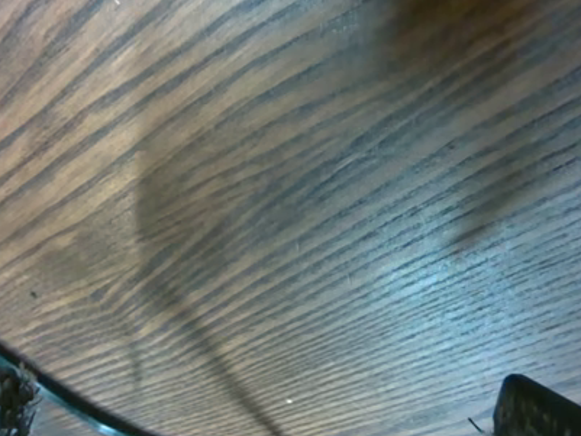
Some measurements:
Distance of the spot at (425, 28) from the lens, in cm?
9.4 cm.
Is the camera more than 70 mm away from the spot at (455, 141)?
Yes.
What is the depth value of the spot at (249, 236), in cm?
12.7 cm.
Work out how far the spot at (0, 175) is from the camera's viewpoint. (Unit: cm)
13.3 cm.
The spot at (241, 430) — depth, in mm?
174 mm.
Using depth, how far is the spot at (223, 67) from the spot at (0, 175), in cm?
7.8 cm.
